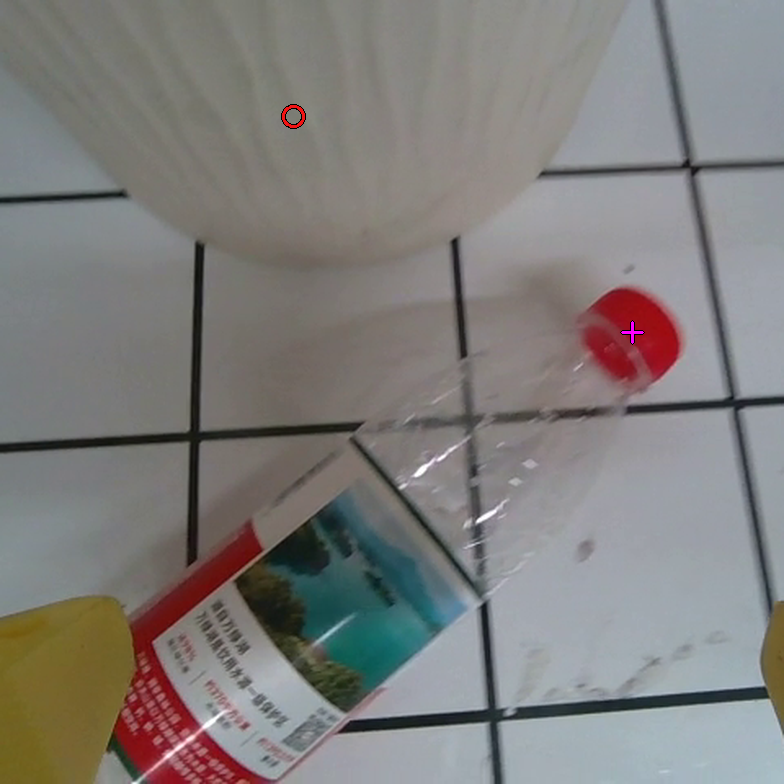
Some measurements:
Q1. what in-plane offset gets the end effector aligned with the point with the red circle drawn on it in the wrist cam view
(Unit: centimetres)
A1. Left 3.6 centimetres, then up 6.4 centimetres.

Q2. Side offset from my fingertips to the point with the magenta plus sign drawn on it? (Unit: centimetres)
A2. Right 5.8 centimetres.

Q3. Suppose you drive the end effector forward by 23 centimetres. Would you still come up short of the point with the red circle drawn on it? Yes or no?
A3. No.

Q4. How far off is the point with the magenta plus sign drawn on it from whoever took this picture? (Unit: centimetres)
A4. About 19.8 centimetres.

